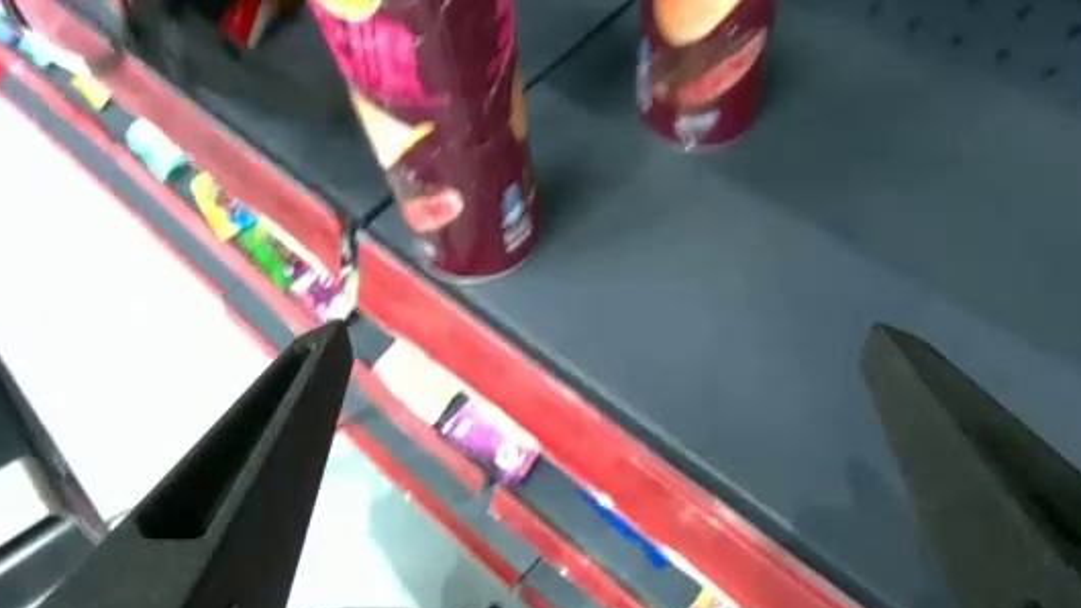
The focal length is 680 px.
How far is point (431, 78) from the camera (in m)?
0.223
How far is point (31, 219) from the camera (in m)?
1.640
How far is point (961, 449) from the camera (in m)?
0.095
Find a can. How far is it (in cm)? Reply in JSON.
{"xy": [706, 37], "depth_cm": 29.9}
